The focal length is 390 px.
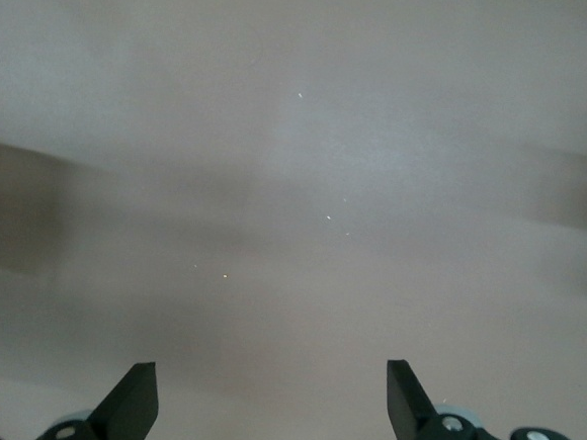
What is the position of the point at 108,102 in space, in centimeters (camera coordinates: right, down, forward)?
(-25.0, -15.9, 53.2)

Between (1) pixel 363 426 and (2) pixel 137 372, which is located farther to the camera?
(1) pixel 363 426

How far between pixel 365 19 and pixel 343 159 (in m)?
0.182

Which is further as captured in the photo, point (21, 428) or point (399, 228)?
point (21, 428)

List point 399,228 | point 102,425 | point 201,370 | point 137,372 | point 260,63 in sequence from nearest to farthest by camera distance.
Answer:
point 102,425 → point 137,372 → point 260,63 → point 399,228 → point 201,370

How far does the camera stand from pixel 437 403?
1.964 feet

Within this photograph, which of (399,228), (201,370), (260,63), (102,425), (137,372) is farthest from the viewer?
(201,370)

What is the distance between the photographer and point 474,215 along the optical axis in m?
0.551

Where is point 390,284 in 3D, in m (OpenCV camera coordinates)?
(0.141, 0.095, 0.568)

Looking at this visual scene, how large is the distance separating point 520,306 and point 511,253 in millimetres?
85

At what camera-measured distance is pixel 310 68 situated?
52.2cm

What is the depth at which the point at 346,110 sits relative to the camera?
53.0cm

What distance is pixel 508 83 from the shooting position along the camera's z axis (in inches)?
20.48

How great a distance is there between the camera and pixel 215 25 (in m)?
0.514

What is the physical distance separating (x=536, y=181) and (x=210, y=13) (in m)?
0.499

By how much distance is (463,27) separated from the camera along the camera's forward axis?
51.0cm

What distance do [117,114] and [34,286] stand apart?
284 millimetres

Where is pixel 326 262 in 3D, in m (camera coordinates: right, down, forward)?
(0.047, 0.061, 0.564)

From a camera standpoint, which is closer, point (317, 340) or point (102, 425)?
point (102, 425)

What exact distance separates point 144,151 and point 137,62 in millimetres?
117

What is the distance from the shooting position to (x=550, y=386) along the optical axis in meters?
0.592

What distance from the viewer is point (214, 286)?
0.572 meters

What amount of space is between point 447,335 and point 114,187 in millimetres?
530
